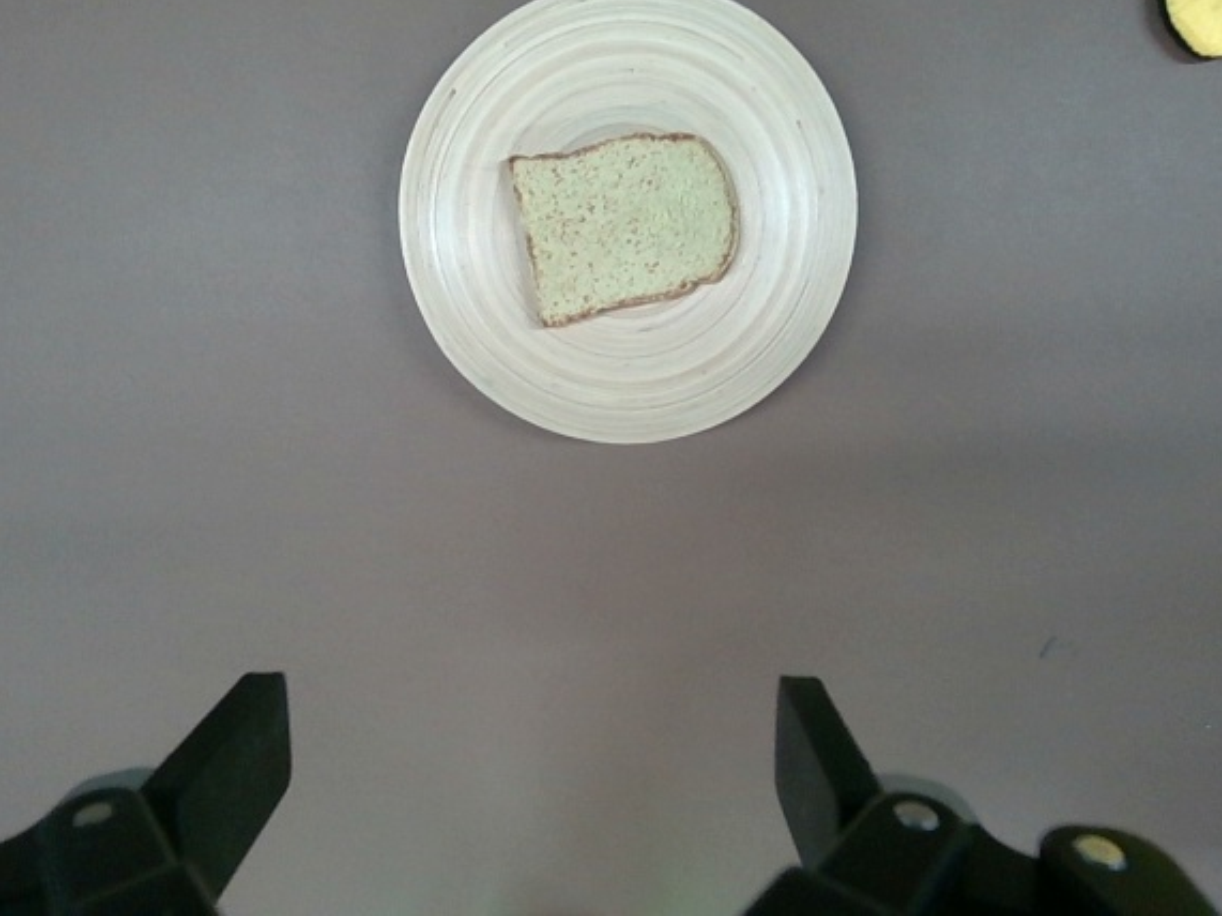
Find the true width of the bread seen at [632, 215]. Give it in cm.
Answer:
14.2
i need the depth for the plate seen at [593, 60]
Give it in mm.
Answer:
549
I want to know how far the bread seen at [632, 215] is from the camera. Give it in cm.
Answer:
55.9
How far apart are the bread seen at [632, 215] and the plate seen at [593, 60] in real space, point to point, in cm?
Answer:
10.4
